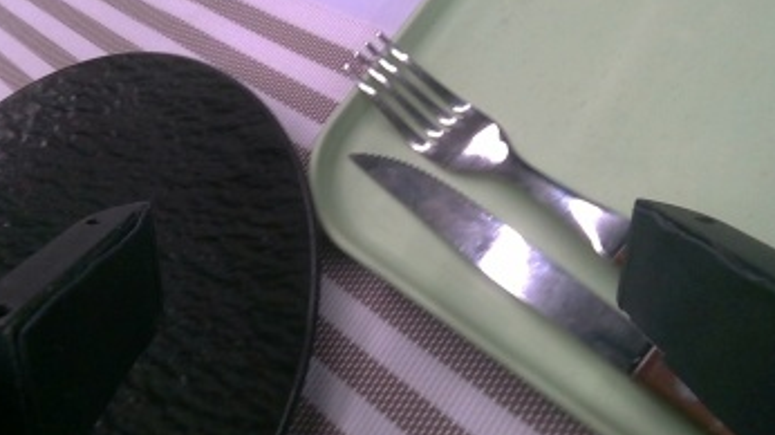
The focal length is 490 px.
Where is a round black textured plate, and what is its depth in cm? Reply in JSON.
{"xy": [137, 128], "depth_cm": 19.9}
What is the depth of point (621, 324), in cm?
13.3
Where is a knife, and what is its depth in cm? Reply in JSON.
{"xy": [484, 241], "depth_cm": 15.2}
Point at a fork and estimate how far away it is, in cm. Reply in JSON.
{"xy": [451, 133], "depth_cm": 17.0}
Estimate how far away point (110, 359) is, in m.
0.076
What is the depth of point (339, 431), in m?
0.146
